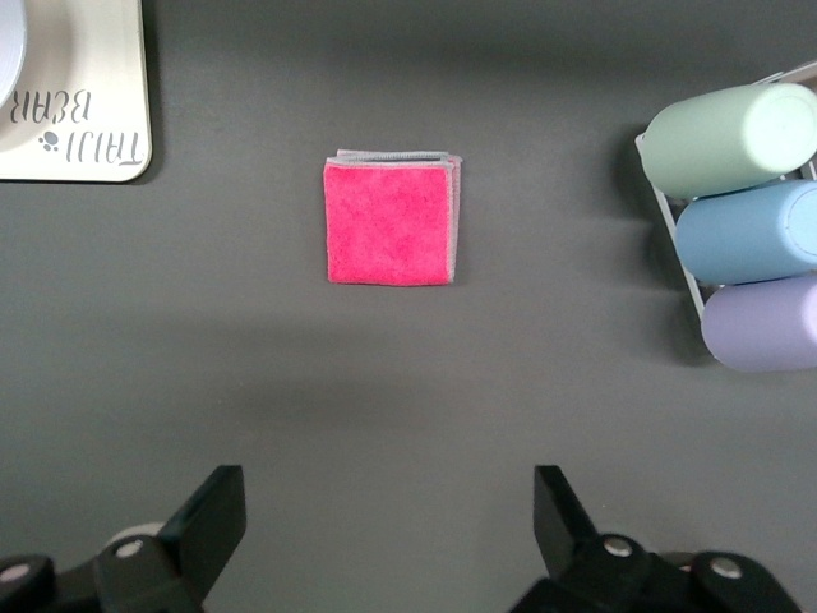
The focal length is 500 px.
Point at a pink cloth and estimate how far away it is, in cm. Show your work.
Position in the image: (392, 203)
Endpoints: (390, 284), (392, 153)
Size in the image = √((392 - 390)² + (284 - 153)²) = 131 px
True size ≈ 12.0 cm
Distance from the camera = focal length · true size / size in the image = 500 · 12.0 / 131 = 45.8 cm
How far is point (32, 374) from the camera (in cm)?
52.6
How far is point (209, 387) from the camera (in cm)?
51.5
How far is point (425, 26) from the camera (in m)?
0.442
